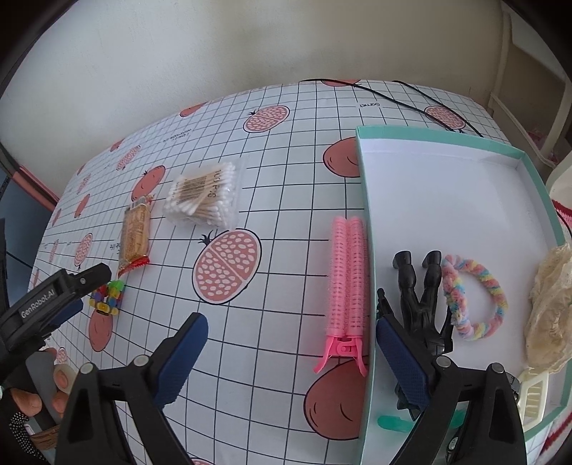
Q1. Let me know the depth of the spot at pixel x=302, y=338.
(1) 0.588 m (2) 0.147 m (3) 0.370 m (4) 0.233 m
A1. 2

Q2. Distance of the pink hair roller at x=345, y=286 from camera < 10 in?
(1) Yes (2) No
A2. 1

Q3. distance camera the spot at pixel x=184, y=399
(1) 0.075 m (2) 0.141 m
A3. 2

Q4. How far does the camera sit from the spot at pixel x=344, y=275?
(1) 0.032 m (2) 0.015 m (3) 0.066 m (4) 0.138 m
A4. 4

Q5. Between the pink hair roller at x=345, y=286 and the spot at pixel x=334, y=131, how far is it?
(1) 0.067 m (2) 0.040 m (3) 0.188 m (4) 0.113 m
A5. 3

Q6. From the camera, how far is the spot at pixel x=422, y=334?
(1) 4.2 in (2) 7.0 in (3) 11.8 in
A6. 1

